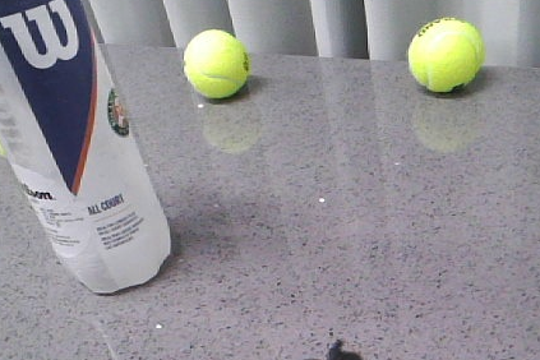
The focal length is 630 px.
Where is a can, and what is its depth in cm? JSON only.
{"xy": [7, 4], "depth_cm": 30.3}
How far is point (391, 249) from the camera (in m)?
0.425
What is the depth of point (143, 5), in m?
0.834
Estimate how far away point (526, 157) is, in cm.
49.2
